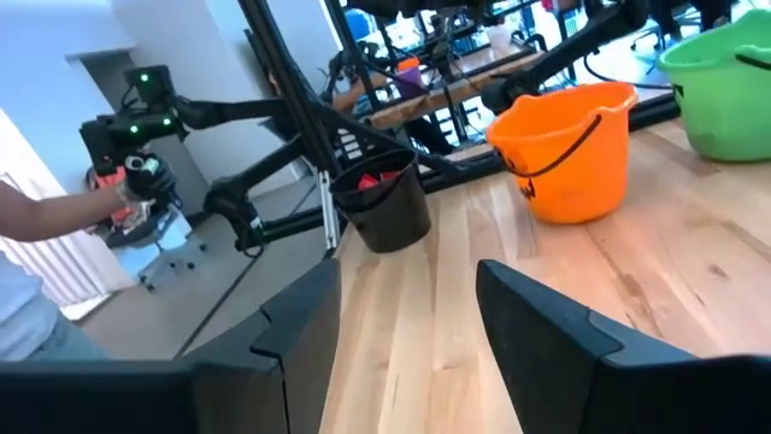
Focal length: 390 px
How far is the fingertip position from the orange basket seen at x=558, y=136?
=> 350 mm
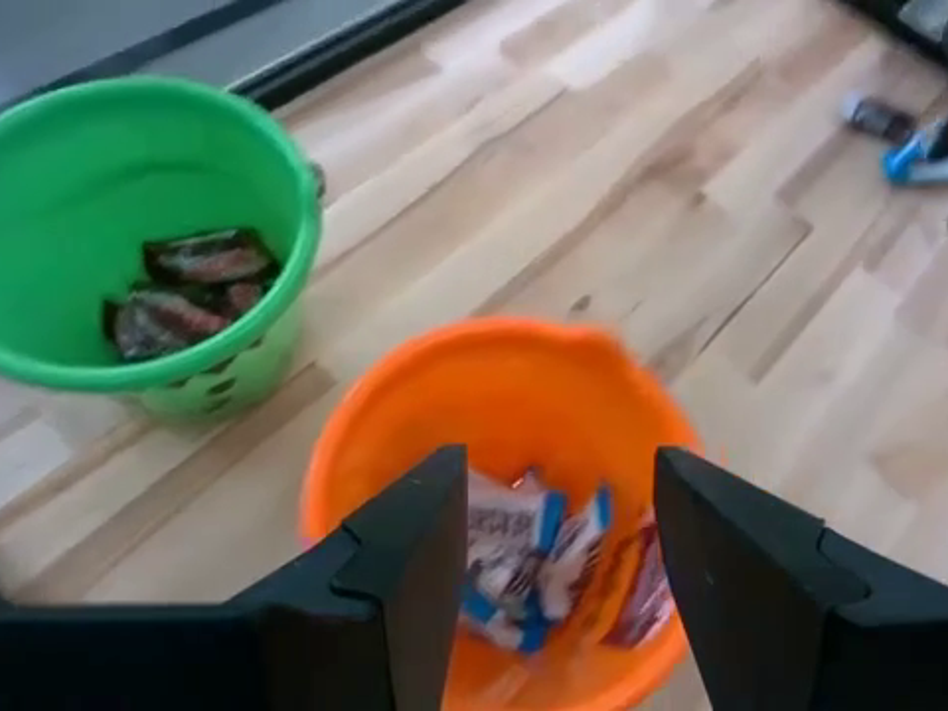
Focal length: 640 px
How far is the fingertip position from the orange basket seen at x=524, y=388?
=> 210 mm
